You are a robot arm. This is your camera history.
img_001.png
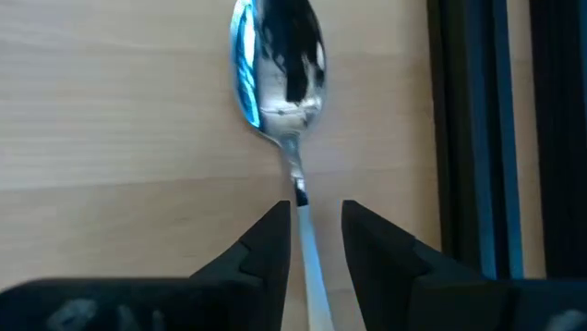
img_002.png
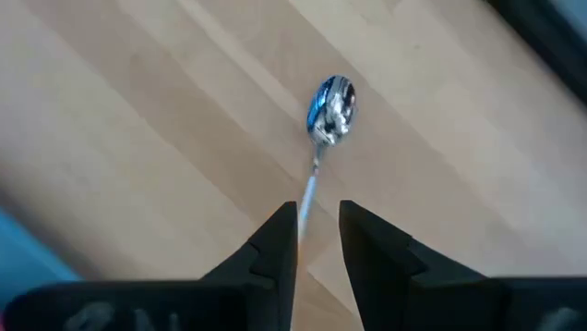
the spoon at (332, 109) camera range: 22.1cm
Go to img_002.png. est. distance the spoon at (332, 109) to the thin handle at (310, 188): 6.5cm
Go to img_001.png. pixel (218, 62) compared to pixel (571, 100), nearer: Pixel (218, 62)
